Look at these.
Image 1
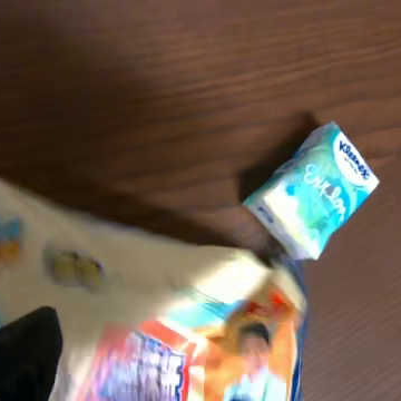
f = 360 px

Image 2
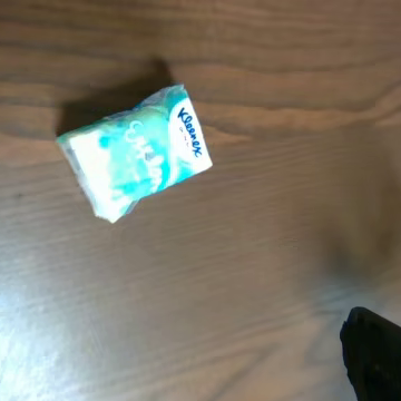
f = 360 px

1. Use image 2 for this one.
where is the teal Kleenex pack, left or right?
left
